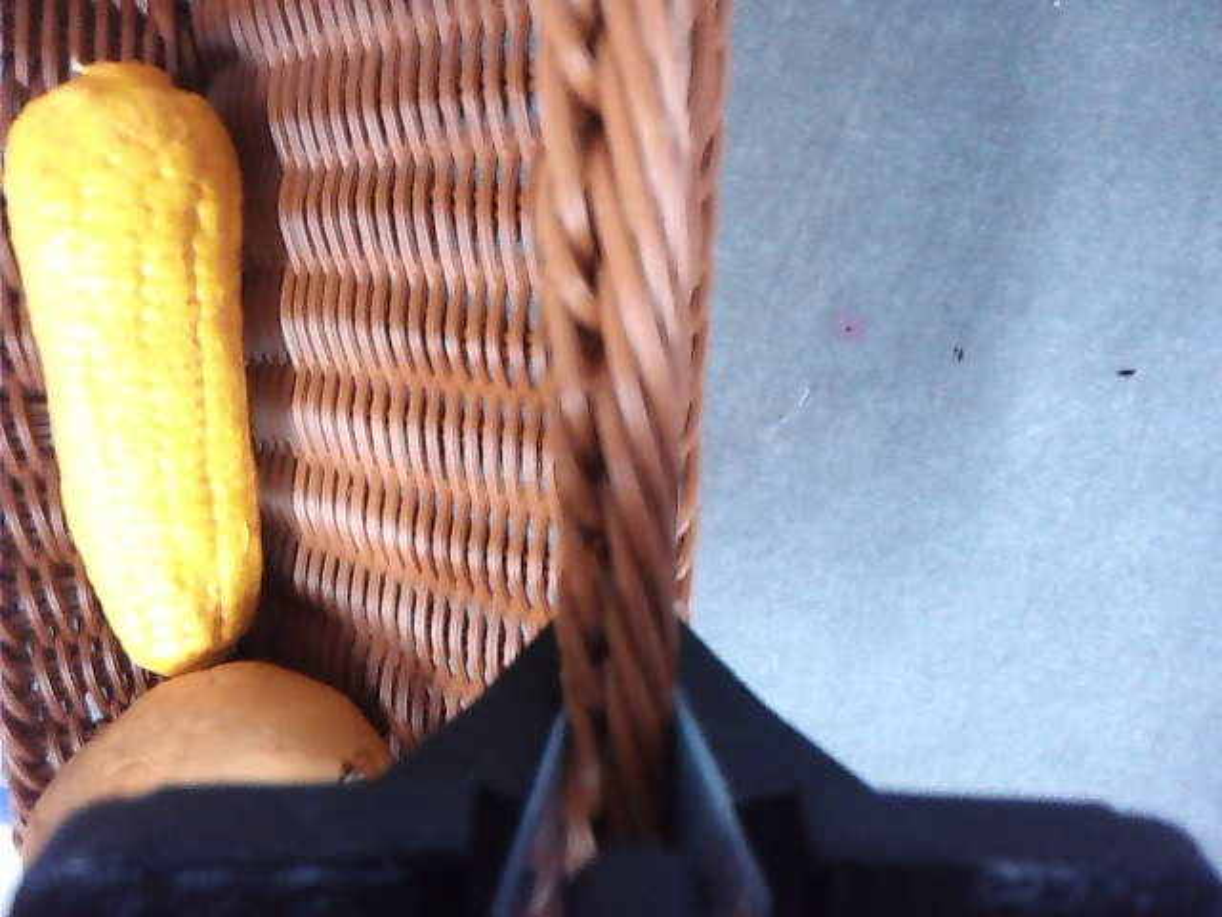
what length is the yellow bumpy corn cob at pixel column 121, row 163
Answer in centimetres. 13.5 centimetres
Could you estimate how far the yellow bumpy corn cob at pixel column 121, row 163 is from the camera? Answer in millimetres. 177 millimetres
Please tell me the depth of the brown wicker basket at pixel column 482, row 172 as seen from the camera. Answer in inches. 6.7 inches
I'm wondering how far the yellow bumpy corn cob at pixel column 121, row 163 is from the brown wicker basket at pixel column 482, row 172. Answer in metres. 0.076 metres
